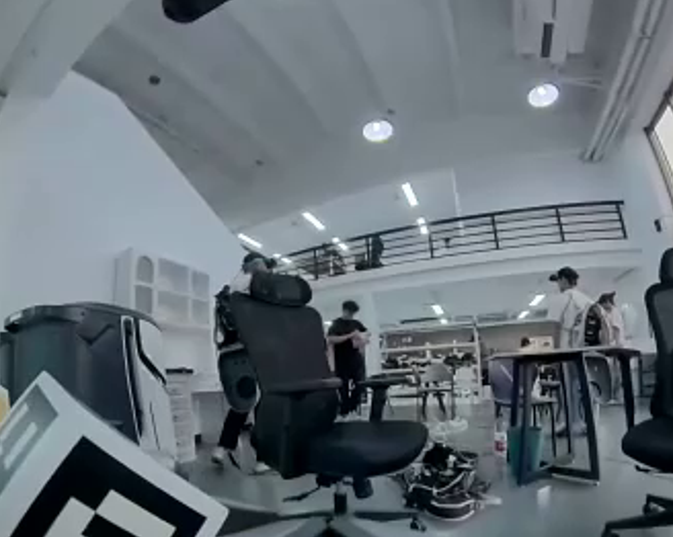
Input: How far is the spot at (454, 439) from me, looking through this camera?
Options: 1.2 meters | 0.6 meters | 2.6 meters
Output: 2.6 meters
Input: closest to cam between the spot at (487, 529) and the spot at (62, 287)?
Options: the spot at (487, 529) | the spot at (62, 287)
Output: the spot at (487, 529)
Input: What is the Euclidean distance between the spot at (251, 236) and the spot at (62, 287)?
Options: 13.7 meters | 6.5 meters
Output: 6.5 meters
